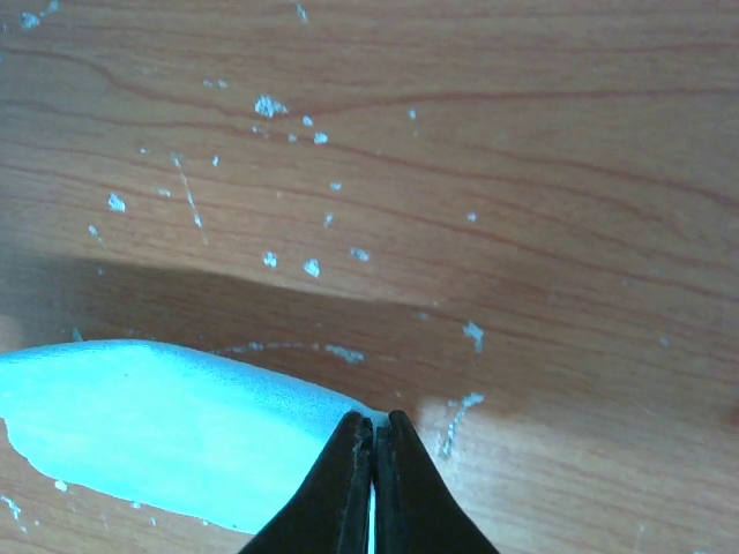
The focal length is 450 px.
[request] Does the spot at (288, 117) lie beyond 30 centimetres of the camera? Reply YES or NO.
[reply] NO
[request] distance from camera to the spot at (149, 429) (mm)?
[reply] 126
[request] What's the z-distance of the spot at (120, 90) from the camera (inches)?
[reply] 5.1
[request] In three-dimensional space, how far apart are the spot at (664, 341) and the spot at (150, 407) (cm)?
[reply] 13.0
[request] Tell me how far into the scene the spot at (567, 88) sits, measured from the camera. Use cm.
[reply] 10.1
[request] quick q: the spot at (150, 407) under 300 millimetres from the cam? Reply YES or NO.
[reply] YES
